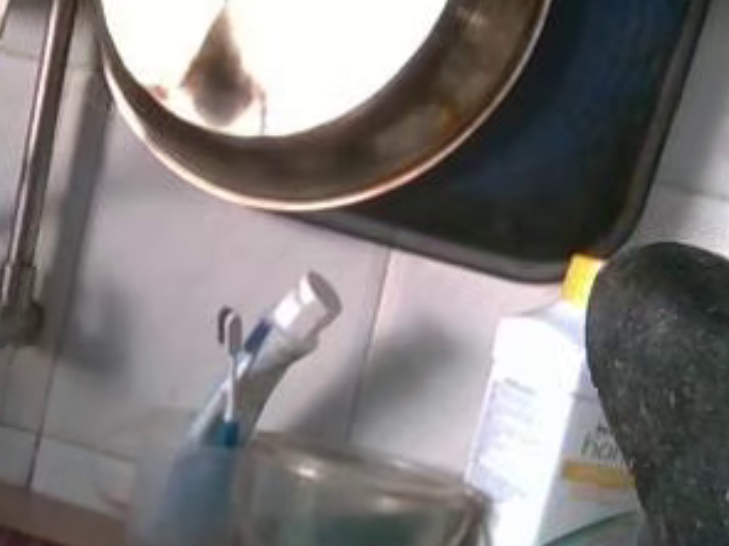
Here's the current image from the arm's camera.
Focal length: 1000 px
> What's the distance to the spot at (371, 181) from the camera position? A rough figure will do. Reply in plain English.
Somewhere near 54 centimeters.
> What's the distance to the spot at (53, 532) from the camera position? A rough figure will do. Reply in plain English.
Somewhere near 57 centimeters.
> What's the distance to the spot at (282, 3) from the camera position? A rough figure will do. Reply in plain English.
Somewhere near 52 centimeters.
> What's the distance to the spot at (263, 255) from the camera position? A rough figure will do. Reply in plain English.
Somewhere near 61 centimeters.
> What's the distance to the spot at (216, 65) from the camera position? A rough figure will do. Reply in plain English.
Somewhere near 53 centimeters.
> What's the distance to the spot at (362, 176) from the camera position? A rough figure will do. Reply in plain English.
Somewhere near 54 centimeters.
